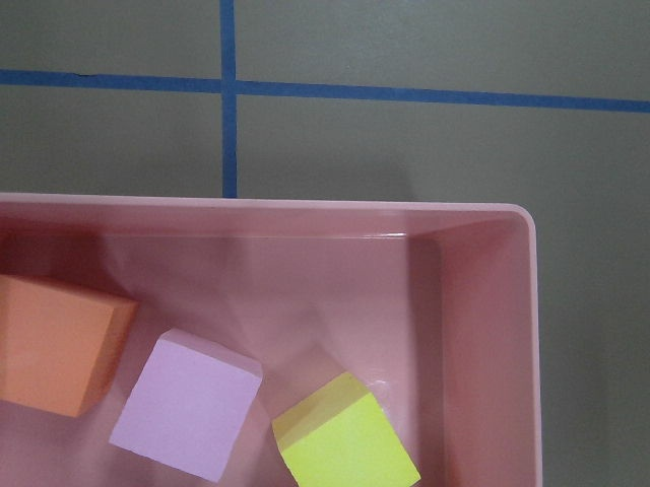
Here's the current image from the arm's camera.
Figure out whether pixel [211, 402] or pixel [446, 137] is nearer the camera.

pixel [211, 402]

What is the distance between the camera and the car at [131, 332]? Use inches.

I don't see the car anywhere in the frame.

